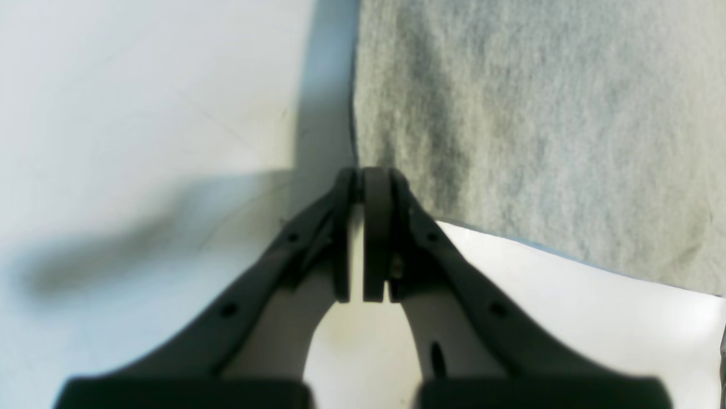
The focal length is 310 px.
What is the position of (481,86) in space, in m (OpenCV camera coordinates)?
(0.053, -0.053, 0.140)

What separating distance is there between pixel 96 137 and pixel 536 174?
0.18 m

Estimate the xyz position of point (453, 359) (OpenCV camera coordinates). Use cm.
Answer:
(2.0, 3.4, 6.7)

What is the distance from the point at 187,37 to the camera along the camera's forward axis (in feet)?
0.33

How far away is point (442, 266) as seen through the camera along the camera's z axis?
7.0cm

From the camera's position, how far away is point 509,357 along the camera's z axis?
5.0 centimetres

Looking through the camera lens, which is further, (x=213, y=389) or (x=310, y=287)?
(x=310, y=287)

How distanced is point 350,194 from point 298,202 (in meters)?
0.03

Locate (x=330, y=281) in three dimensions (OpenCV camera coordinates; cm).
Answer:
(-0.9, 2.3, 9.1)

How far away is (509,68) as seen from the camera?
0.491 ft

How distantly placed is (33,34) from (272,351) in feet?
0.36

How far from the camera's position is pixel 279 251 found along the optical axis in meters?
0.08

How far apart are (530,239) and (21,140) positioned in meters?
0.20

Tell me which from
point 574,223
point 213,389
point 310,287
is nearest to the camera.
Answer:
point 213,389

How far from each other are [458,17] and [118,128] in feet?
0.45

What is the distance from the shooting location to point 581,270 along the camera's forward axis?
175 mm

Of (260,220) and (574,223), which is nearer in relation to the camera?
(260,220)

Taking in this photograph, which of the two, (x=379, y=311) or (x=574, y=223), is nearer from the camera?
(x=379, y=311)

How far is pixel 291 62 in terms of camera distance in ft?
0.37

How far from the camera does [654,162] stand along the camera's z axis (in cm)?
19.9

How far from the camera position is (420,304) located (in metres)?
0.08

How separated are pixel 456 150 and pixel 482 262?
0.06 meters

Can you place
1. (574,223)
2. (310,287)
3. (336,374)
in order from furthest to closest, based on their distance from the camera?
(574,223)
(336,374)
(310,287)
